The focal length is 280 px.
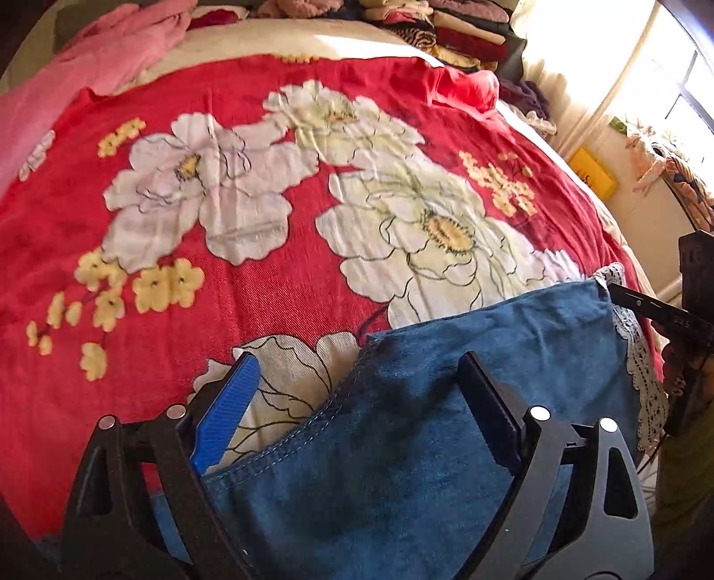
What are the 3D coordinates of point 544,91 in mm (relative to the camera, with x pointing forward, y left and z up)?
(1081, -1168, 1201)

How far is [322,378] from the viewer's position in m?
0.12

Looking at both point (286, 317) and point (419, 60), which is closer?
point (286, 317)

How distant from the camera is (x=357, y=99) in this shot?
256 millimetres

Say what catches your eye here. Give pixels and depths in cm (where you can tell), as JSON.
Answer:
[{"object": "pink quilt", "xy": [89, 67]}, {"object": "red flowered cover", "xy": [222, 222], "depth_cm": 14.2}, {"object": "blue denim pants", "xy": [446, 401], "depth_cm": 10.9}]

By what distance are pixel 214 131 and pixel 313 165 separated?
97mm

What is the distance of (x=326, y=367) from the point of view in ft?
0.39

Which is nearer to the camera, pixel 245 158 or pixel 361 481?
pixel 361 481

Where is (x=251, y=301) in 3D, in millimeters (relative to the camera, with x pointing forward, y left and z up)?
(126, 51, -8)

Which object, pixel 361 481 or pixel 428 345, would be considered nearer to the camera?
pixel 361 481

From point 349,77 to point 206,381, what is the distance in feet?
1.11

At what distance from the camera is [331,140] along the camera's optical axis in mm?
202

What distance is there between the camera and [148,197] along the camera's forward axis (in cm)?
13.9

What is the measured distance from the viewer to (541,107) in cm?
101.2

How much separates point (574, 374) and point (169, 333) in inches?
9.53

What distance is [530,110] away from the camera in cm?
99.7

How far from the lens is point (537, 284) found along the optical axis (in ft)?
0.57

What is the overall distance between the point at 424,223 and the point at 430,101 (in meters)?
0.27
